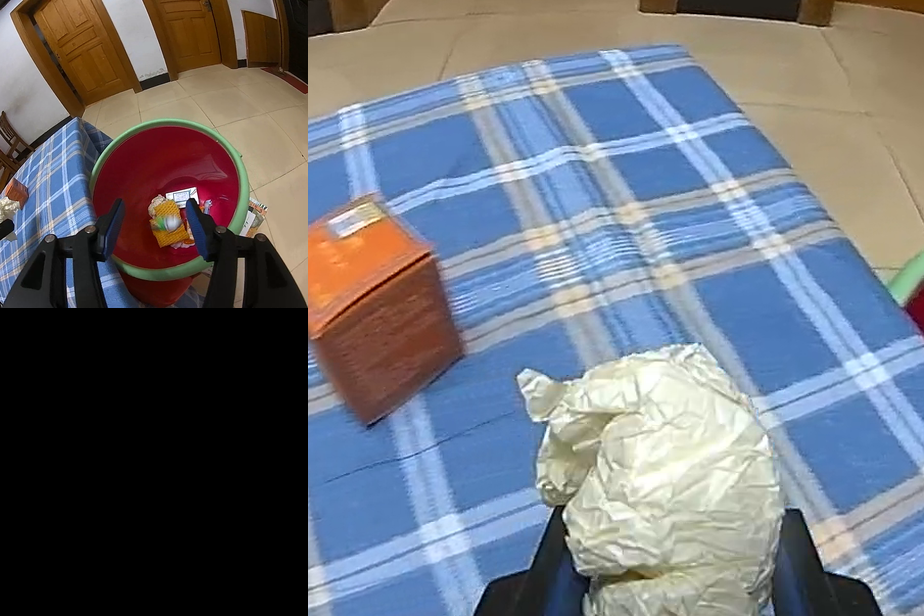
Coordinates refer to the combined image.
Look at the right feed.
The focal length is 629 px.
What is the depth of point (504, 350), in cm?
21.1
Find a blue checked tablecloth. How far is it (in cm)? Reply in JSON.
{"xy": [591, 180], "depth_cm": 26.3}
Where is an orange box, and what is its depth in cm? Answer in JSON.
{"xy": [366, 312], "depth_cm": 16.0}
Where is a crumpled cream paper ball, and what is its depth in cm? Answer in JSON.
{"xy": [662, 445], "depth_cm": 10.1}
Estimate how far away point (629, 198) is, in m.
0.260
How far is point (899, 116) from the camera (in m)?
1.346
